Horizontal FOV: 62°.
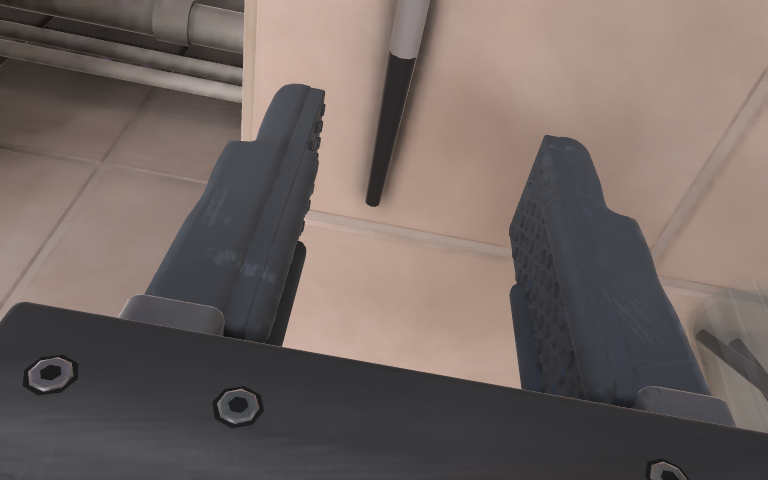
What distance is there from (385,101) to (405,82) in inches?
0.47

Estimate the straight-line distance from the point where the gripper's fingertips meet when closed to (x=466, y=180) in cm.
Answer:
13.6

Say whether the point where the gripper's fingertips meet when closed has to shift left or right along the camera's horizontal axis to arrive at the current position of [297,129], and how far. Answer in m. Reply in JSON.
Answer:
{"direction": "left", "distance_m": 0.026}

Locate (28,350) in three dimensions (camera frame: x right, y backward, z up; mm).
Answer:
(-34, -62, -11)

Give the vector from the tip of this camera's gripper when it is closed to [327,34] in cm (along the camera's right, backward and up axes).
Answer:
(-3.1, -9.2, 6.0)

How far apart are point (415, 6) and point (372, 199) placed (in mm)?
93

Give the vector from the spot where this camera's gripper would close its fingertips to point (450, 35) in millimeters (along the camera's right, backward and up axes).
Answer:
(16, -88, 59)

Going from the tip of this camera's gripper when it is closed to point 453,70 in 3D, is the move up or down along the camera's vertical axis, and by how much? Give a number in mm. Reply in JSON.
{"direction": "up", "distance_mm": 48}

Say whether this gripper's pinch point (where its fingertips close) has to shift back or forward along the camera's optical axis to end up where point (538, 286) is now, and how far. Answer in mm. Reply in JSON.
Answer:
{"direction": "back", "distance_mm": 24}

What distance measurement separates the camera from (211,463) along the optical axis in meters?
0.056

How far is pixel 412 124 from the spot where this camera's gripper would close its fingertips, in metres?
0.120

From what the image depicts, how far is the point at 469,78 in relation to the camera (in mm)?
252

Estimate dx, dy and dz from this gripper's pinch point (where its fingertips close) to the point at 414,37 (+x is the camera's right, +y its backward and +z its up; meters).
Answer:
(0.002, -0.077, 0.055)

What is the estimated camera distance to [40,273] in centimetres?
44.1

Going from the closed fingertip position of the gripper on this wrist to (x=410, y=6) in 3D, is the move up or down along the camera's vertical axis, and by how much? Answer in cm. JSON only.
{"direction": "up", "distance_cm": 6.3}

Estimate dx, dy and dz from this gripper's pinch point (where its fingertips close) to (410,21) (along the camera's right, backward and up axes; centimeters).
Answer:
(0.0, -7.3, 5.9)

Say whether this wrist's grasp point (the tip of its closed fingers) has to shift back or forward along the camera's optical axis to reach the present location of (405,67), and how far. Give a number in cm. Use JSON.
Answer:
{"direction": "forward", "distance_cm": 8.6}

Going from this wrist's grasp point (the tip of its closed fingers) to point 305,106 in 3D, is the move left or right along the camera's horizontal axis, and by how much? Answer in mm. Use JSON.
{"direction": "left", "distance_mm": 26}

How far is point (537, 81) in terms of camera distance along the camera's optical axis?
0.820 feet
